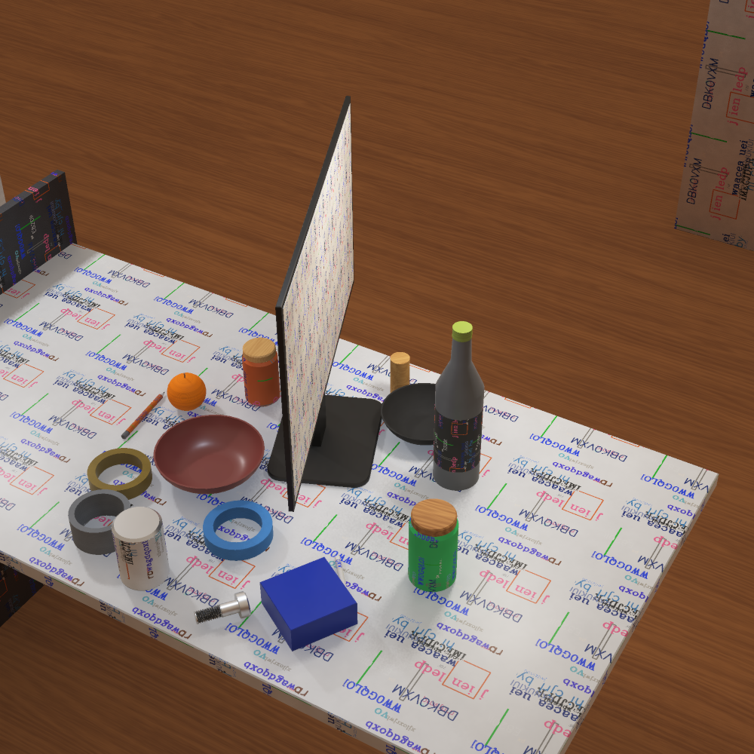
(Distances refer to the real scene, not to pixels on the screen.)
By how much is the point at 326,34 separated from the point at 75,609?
306.0 cm

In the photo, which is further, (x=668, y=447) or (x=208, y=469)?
(x=668, y=447)

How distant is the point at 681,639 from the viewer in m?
2.892

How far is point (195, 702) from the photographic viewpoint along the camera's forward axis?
2.767m

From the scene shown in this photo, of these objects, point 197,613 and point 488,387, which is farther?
point 488,387

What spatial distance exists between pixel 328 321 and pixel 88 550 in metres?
0.515

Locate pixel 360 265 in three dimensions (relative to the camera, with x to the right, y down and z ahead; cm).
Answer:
(-5.2, -33.8, 403.0)

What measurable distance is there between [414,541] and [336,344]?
447mm

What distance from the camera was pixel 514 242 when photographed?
4127 millimetres

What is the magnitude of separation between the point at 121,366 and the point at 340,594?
0.722m

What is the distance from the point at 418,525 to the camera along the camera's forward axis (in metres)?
1.900

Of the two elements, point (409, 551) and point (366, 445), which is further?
point (366, 445)

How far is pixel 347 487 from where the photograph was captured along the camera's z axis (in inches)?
84.74

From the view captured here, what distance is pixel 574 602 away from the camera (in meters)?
1.959

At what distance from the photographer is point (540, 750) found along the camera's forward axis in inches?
69.18

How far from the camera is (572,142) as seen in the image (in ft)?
15.165

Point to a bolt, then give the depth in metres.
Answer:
(225, 609), 1.917 metres

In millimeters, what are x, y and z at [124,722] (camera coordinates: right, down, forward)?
(-518, 711, 2728)
